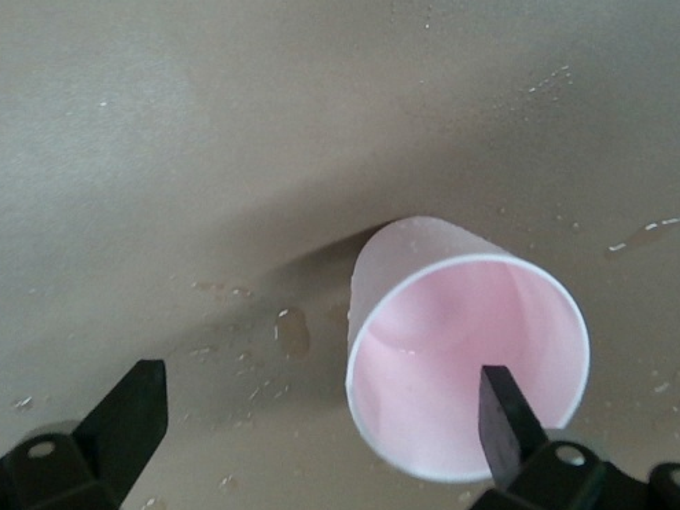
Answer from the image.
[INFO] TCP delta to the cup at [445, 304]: right by 49 mm / up by 6 mm / forward by 73 mm
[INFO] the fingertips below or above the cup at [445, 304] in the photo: below
